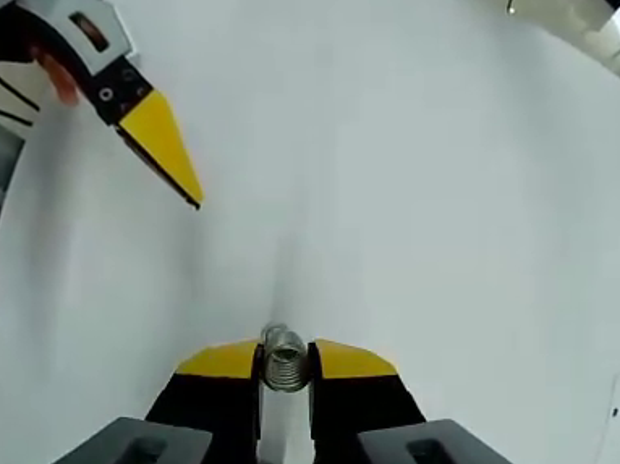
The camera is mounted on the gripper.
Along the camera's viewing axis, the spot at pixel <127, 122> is 12.0 cm out.
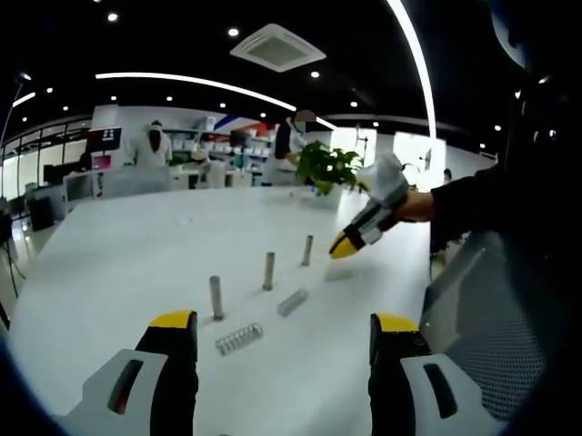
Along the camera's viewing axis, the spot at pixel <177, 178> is 243.9 cm out.
